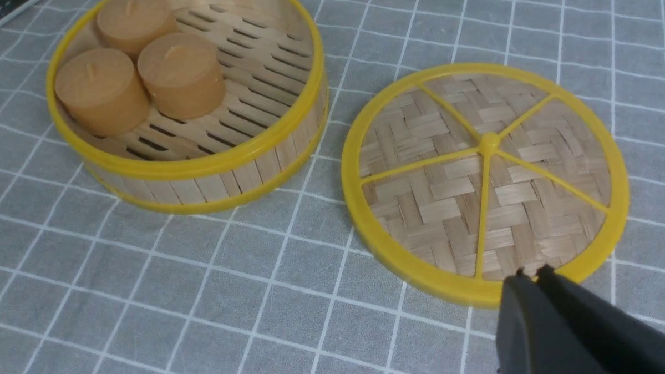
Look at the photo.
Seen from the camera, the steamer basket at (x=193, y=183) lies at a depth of 372 millimetres.
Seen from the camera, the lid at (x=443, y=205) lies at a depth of 379 millimetres.
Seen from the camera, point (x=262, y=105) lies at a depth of 432 millimetres.
